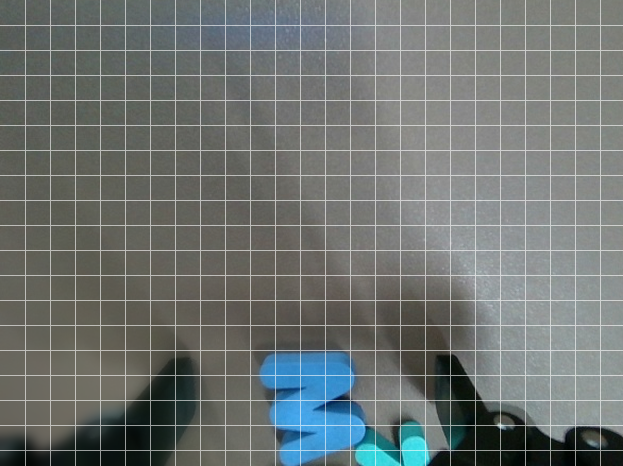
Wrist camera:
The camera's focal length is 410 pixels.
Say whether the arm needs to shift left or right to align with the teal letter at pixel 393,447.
Pretty sure it's right.
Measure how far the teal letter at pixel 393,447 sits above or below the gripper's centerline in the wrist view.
The teal letter at pixel 393,447 is 2.4 centimetres down.
